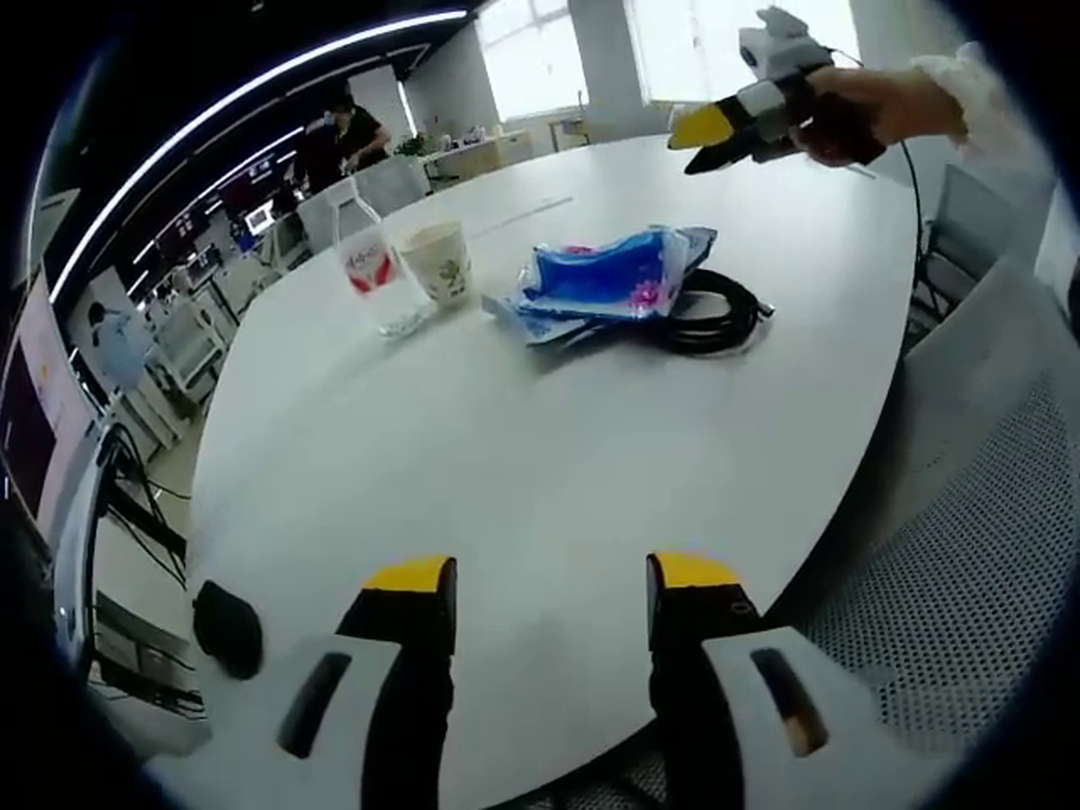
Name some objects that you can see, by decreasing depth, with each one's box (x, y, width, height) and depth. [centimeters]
green potted plant: [393, 133, 32, 24]; 274.7 cm
white chair: [258, 213, 54, 65]; 194.3 cm
white chair: [353, 155, 77, 63]; 101.6 cm
clear plastic bottle: [334, 199, 103, 139]; 31.6 cm
paper cup: [398, 223, 73, 82]; 31.5 cm
blue plastic package: [483, 226, 234, 122]; 28.1 cm
blue plastic package: [518, 226, 174, 95]; 26.8 cm
coiled black cable: [646, 270, 127, 86]; 25.0 cm
white chair: [297, 177, 84, 76]; 24.6 cm

